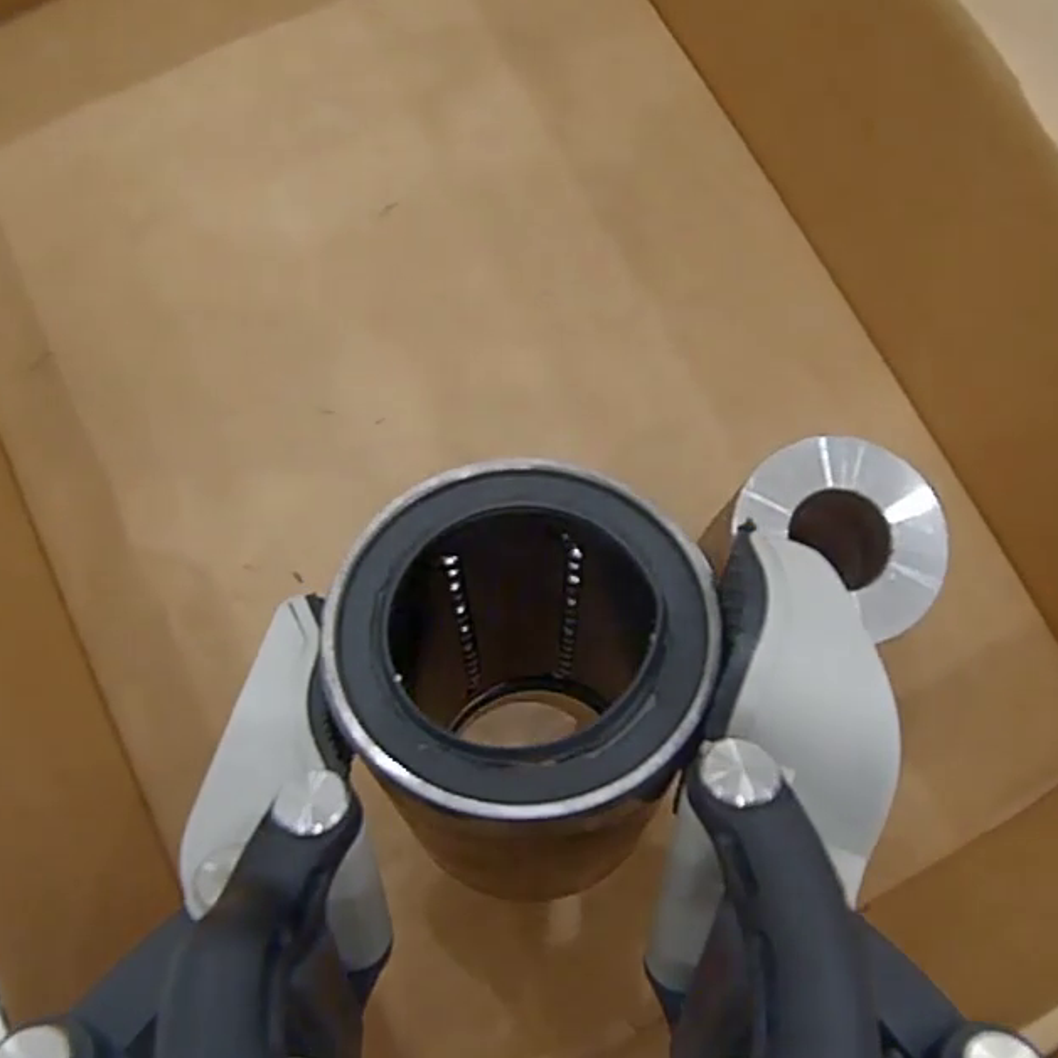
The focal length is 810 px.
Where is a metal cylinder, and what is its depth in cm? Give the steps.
Location: (839, 497)
Edges: (747, 482), (944, 575)
Size in pixels = sqrt((944 - 747)^2 + (575 - 482)^2) = 218 px
Physical size ≈ 3.7 cm
Distance = focal length * physical size / size in pixels = 810 * 3.7 / 218 = 13.7 cm
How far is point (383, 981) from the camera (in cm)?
16.8
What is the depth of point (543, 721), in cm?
17.3
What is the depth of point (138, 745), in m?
0.177
